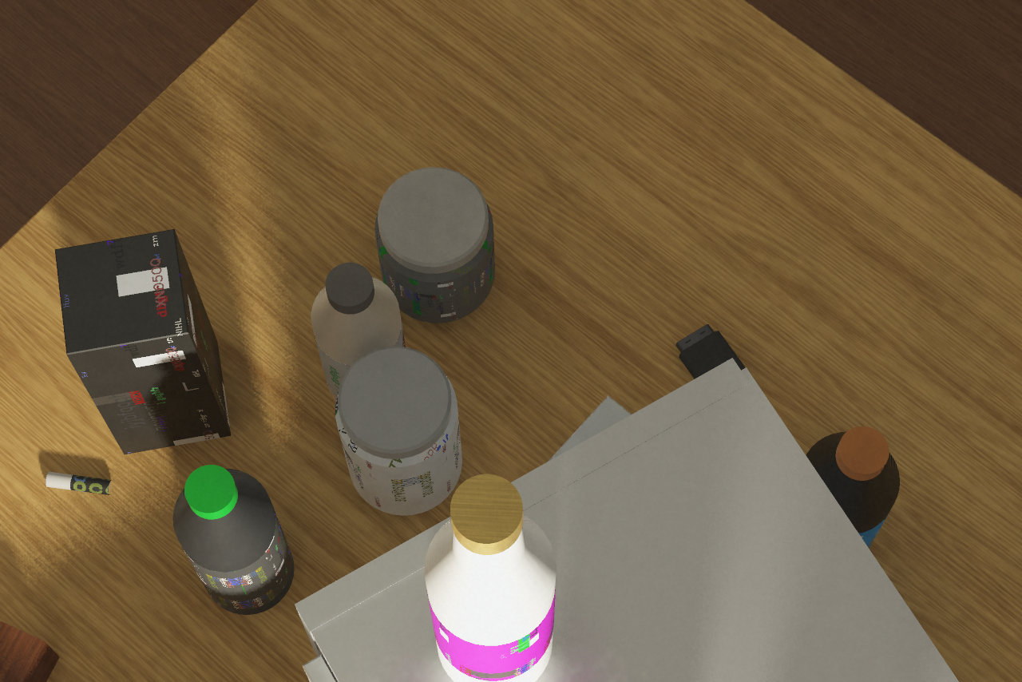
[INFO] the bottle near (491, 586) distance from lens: 0.88 meters
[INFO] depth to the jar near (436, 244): 1.35 meters
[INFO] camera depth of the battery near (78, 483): 1.38 meters
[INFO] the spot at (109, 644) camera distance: 1.35 meters
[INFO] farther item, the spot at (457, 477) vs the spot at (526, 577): the spot at (457, 477)
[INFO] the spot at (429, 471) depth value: 1.30 meters
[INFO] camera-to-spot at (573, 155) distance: 1.48 meters
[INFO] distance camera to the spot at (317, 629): 1.05 meters
